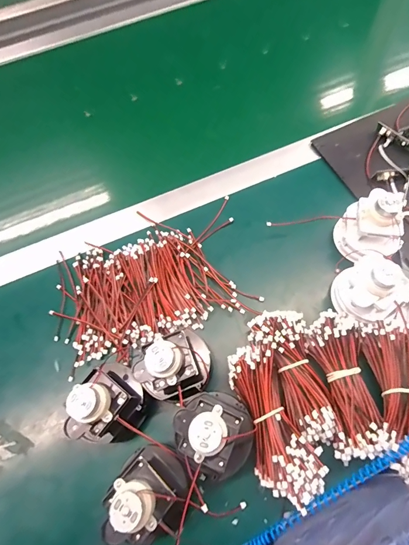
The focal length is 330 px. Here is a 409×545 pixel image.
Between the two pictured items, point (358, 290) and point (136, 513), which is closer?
point (136, 513)

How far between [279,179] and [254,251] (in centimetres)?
11.3

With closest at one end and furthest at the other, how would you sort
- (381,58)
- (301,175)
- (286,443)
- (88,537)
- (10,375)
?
(286,443) → (88,537) → (10,375) → (301,175) → (381,58)

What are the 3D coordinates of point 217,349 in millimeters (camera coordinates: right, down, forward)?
(15, 87, 385)

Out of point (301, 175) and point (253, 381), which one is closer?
point (253, 381)

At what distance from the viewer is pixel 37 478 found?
35.1 cm

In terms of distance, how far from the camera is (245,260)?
1.374 feet

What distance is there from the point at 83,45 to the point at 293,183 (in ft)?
1.62

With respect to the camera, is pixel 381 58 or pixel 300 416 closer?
pixel 300 416

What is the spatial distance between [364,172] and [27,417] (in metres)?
0.50

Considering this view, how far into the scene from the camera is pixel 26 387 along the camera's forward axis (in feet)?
1.26

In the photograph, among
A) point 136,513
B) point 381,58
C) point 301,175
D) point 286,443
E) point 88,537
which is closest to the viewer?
point 136,513

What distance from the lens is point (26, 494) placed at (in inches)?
13.63

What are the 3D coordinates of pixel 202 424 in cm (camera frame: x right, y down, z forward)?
(-0.1, 12.1, 27.4)

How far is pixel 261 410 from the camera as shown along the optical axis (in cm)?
31.4

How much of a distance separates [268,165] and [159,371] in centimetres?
31.4

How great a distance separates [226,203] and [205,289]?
0.13 metres

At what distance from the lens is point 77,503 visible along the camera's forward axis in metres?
0.34

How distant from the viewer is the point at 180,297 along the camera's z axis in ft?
1.29

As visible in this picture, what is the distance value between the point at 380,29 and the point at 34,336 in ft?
4.08

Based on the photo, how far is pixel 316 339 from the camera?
338 mm

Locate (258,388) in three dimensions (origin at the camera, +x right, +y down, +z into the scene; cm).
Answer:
(5.2, 10.8, 31.6)

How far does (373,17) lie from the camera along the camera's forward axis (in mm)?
940
